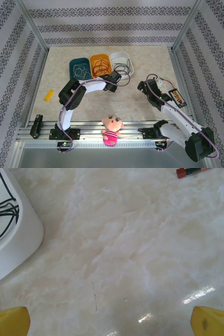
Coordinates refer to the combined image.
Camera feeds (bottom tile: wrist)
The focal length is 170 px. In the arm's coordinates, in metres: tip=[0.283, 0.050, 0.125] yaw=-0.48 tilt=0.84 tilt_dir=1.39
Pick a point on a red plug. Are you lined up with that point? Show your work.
Red plug: pixel (181, 173)
Spot straight below the gripper: (140, 312)
Gap right in the image ≈ 0.073 m
Gap up in the image ≈ 0.187 m
Image right, in the arm's axes = (cos(yaw), sin(yaw)) = (cos(-0.48), sin(-0.48)) = (0.887, -0.462)
Image up, in the arm's axes = (-sin(yaw), cos(yaw)) = (0.462, 0.887)
Move = gap right × image right + gap up × image up = 0.073 × (0.887, -0.462) + 0.187 × (0.462, 0.887) = (0.151, 0.132) m
Target = tip + move = (0.283, 0.050) + (0.151, 0.132) = (0.434, 0.182) m
Length of the move = √(0.151² + 0.132²) = 0.201 m
Lined up (within 0.02 m)? 0.201 ≥ 0.02, so no
